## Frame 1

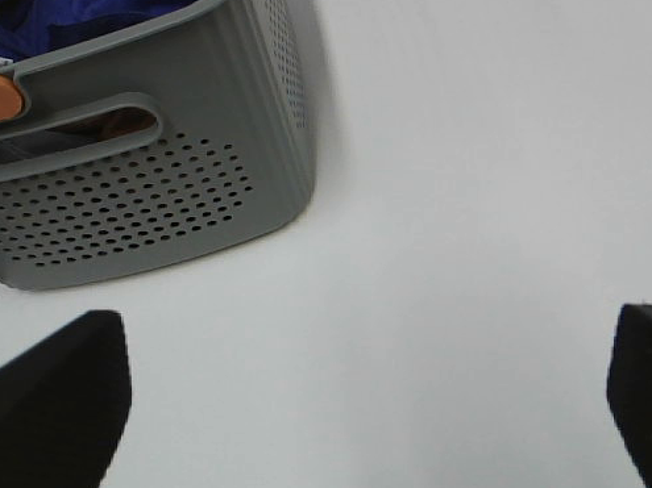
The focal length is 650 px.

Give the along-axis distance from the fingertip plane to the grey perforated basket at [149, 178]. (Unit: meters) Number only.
0.252
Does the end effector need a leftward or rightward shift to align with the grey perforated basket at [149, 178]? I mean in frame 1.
left
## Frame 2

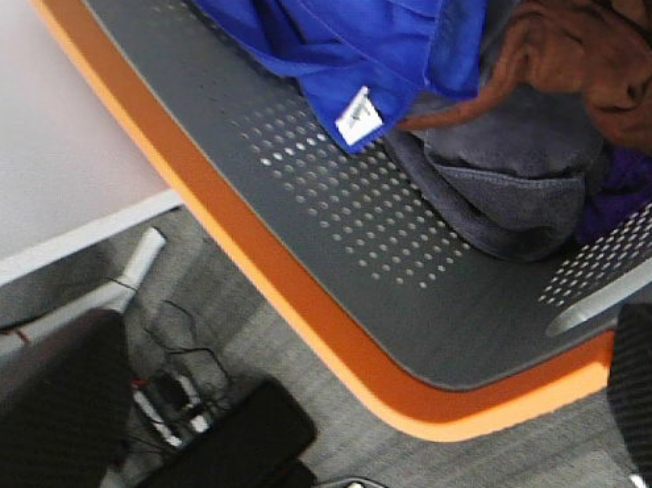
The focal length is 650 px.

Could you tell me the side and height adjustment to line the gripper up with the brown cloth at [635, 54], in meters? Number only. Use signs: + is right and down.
+0.140, -0.015
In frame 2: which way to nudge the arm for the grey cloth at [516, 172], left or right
right
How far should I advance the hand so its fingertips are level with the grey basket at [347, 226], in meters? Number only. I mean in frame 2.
0.233
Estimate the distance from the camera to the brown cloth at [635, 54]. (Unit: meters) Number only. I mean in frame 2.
0.336
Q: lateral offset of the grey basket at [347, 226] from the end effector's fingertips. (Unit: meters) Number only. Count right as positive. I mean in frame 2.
-0.009
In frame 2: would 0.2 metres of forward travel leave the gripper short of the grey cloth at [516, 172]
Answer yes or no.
yes
